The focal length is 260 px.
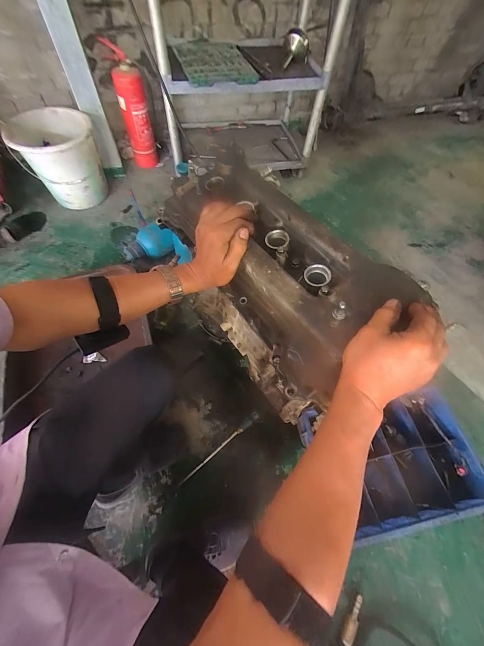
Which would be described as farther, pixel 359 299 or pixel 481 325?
pixel 481 325

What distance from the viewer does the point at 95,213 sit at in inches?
48.79

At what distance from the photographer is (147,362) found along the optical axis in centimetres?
47.9

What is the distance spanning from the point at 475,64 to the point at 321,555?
268.8cm

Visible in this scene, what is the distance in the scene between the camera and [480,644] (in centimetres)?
57.3

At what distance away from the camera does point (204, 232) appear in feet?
1.24

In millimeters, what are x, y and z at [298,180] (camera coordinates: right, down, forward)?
(319, -806, 1471)

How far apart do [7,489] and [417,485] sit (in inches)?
34.15

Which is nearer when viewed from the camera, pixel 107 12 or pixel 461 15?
pixel 107 12

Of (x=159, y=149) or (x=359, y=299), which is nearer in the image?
(x=359, y=299)

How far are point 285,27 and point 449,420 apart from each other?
6.311 feet

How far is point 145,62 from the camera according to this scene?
1.14m

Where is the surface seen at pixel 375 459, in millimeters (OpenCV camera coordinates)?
(372, 380, 723)

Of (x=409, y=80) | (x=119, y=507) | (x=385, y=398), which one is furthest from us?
(x=409, y=80)

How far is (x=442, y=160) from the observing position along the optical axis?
152.9cm

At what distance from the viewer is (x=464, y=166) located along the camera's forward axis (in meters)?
1.49

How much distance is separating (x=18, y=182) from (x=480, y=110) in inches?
109.04

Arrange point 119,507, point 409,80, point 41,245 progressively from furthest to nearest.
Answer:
1. point 409,80
2. point 41,245
3. point 119,507

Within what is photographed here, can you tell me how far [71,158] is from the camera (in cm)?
102.0

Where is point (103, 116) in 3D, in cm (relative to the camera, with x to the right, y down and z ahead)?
(-58.9, -88.1, 110.9)

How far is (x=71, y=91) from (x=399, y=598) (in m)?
1.99

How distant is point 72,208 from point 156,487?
1.24 meters

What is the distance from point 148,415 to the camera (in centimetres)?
47.5
